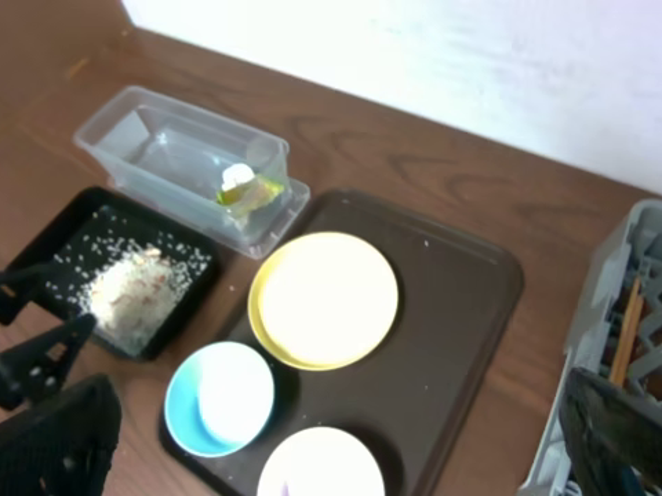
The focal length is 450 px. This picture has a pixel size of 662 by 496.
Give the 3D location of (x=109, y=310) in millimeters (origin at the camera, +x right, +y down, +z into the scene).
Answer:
(-298, 85, 602)

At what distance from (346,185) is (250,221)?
0.521ft

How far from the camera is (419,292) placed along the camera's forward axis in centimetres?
55.8

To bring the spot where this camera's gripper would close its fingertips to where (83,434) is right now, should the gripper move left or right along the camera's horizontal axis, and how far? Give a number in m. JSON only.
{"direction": "left", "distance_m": 0.046}

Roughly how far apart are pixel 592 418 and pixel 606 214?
594mm

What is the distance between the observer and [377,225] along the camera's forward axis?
0.618 meters

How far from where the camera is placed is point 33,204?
733 mm

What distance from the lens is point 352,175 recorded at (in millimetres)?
675

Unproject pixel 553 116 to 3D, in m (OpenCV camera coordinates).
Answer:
(0.295, -0.174, 0.589)

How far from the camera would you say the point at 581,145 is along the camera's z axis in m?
0.599

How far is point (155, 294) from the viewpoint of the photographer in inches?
23.82

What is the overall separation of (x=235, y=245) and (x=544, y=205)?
428mm

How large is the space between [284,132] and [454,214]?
313 mm

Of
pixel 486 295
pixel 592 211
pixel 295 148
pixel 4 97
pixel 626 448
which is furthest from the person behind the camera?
pixel 4 97

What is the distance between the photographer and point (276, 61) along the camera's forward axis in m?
0.812

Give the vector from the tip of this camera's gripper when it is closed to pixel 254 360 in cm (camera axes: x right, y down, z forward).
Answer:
(-8.5, 9.2, 40.8)

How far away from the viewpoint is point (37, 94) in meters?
0.886

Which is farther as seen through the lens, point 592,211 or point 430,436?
point 592,211

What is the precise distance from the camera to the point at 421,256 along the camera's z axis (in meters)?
0.585

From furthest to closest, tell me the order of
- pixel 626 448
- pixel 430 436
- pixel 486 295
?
pixel 486 295 > pixel 430 436 > pixel 626 448

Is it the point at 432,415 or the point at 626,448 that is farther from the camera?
the point at 432,415

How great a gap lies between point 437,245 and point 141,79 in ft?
2.216

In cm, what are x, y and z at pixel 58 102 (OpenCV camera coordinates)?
(-53.6, -28.7, 87.3)

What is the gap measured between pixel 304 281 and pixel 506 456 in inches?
11.94

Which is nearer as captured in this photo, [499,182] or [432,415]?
[432,415]

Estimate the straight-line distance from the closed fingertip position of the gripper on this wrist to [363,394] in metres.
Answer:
0.430

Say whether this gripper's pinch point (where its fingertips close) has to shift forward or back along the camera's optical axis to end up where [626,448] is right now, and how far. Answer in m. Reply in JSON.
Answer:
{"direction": "back", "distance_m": 0.020}
